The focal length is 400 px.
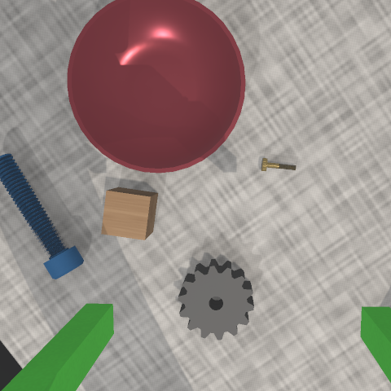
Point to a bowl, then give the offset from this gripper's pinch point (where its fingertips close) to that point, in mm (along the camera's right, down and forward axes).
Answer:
[155,83], offset (-42, -123, 163)

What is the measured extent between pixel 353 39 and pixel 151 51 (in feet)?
0.481

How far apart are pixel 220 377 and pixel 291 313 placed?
7.7cm

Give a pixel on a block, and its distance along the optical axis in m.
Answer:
(129, 213), 0.278 m

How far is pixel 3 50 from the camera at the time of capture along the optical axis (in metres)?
0.306

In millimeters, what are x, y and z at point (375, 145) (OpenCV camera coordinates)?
(135, -37, 289)

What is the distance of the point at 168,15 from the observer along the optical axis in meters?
0.276

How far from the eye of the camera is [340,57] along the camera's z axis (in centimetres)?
28.6

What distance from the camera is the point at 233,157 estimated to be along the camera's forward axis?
299 mm

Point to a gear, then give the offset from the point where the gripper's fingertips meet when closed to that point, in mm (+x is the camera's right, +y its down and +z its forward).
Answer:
[213, 309], offset (0, 42, 158)

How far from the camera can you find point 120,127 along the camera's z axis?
0.294 metres

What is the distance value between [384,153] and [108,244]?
220 mm

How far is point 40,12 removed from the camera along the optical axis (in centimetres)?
30.1

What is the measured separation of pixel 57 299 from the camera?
1.052ft

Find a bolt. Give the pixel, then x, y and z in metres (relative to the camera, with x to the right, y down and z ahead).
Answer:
(36, 217), at (-0.114, 0.016, 0.298)

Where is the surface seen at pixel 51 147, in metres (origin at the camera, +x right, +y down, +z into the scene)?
(-0.107, -0.036, 0.310)

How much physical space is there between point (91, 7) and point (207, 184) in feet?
0.503

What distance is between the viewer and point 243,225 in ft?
0.995
